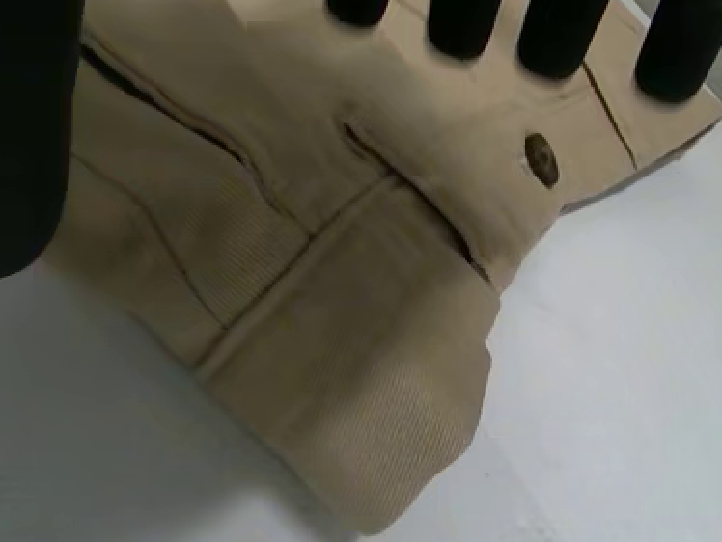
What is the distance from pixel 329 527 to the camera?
0.139 meters

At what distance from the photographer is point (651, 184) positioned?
357mm

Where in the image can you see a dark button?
(543, 157)

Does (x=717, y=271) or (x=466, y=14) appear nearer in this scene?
(x=466, y=14)

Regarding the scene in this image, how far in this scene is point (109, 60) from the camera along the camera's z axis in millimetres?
166

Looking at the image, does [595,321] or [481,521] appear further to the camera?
[595,321]

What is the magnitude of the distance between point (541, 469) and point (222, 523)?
3.47 inches

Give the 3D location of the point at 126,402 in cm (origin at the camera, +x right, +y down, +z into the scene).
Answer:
(-3.9, 2.2, 12.8)

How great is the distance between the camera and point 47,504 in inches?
4.40

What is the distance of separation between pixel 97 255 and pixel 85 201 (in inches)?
0.44

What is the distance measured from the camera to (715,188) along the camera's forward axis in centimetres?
43.4

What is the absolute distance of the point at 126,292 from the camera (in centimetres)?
13.9

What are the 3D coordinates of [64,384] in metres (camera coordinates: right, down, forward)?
(-0.048, 0.018, 0.123)

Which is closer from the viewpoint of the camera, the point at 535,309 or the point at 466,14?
the point at 466,14

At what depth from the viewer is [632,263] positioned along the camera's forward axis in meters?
0.288

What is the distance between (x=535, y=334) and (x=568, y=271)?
43mm

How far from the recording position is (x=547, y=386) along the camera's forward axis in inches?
8.12

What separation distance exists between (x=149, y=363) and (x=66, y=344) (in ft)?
0.048
